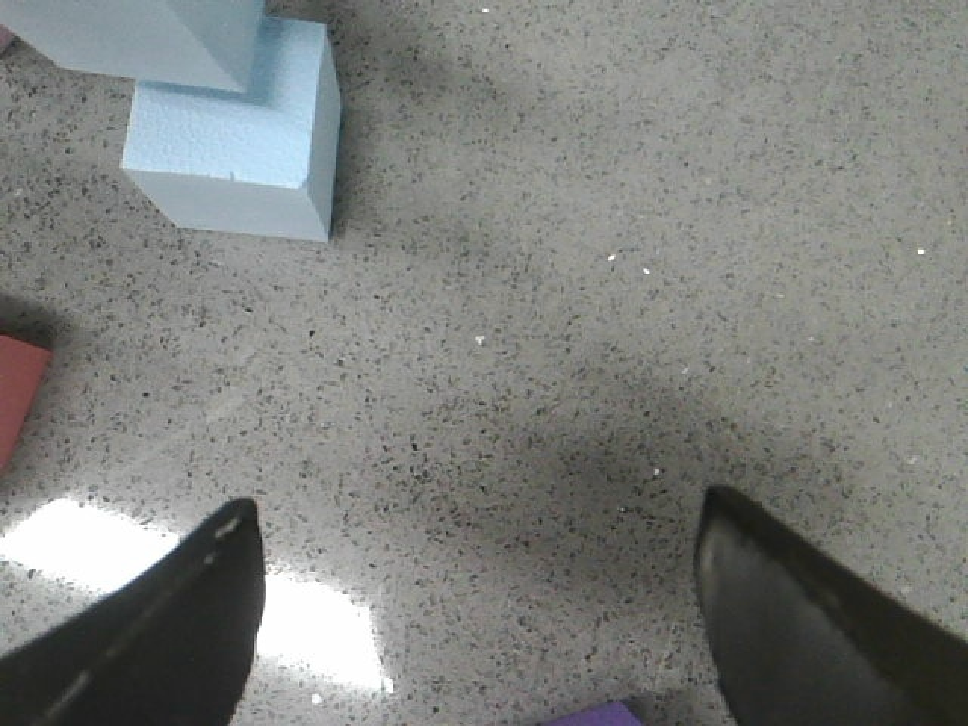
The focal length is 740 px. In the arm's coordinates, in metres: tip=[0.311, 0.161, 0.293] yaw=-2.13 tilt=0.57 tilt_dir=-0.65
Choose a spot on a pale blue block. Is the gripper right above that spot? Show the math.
Pale blue block: pixel (173, 41)
Where the gripper would land: (471, 521)
Error right in the picture ≈ -0.076 m
Error up in the picture ≈ 0.121 m
Picture right, in the arm's axes = (cos(yaw), sin(yaw)) = (cos(-2.13), sin(-2.13)) = (-0.531, -0.848)
Picture up, in the arm's axes = (-sin(yaw), cos(yaw)) = (0.848, -0.531)
Move = error right * picture right + error up * picture up = -0.076 * (-0.531, -0.848) + 0.121 * (0.848, -0.531) = (0.143, 0.000) m
Goal = tip + move = (0.311, 0.161) + (0.143, 0.000) = (0.454, 0.161) m
Length of the move = sqrt(0.143^2 + 0.000^2) = 0.143 m
Lined up (within 0.02 m)? 0.143 >= 0.02, so no
